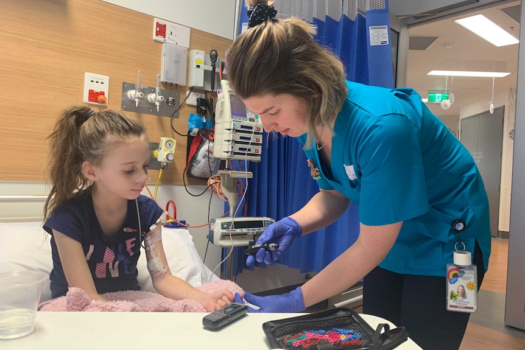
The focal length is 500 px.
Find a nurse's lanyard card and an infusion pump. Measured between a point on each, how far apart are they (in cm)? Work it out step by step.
Nurse's lanyard card: at (461, 282), depth ≈ 104.8 cm
Infusion pump: at (236, 128), depth ≈ 178.9 cm
Difference across the image ≈ 64.4 cm
Depth difference = 178.9 - 104.8 = 74.1 cm
Straight-line distance = sqrt(difference across the image^2 + depth difference^2) = sqrt(64.4^2 + 74.1^2) = 98.2 cm
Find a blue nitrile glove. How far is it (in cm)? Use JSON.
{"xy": [274, 302], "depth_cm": 103.6}
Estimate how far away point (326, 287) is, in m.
1.055
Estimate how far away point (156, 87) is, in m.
1.875
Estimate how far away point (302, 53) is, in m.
1.017
